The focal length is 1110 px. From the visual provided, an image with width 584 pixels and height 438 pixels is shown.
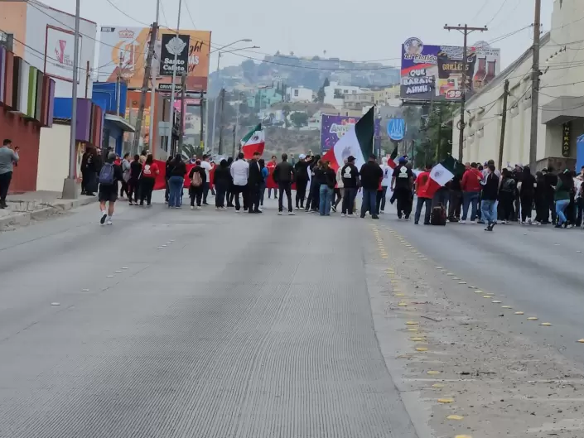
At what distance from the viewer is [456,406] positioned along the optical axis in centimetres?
731

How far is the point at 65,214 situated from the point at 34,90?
382 inches

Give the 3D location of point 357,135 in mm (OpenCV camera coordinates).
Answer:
(1952, -2496, 32973)

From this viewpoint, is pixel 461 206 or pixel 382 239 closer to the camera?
pixel 382 239

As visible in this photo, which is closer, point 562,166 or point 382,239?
point 382,239

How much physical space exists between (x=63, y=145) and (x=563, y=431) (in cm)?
4269

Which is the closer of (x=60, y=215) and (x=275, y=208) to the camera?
(x=60, y=215)

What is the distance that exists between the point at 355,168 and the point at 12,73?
36.4ft

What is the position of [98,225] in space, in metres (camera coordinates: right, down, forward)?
(-4.32, 0.15, 24.85)

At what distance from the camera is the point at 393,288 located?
46.6 feet

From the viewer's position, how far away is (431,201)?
1179 inches

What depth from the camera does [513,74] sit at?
3025 inches

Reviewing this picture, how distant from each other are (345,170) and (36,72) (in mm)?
12575

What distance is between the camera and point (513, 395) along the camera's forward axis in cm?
767

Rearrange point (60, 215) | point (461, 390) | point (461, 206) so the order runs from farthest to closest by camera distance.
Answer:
point (461, 206), point (60, 215), point (461, 390)

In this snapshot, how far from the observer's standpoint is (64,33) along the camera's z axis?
73440mm

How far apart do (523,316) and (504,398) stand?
14.7 feet

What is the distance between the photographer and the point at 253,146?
122ft

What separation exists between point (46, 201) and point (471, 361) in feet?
78.1

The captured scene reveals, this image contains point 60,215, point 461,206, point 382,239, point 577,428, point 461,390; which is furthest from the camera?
point 461,206

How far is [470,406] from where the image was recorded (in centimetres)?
731

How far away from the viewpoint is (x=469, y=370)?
8.65 m

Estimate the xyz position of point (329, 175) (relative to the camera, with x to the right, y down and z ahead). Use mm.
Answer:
(1039, -1223, 30800)
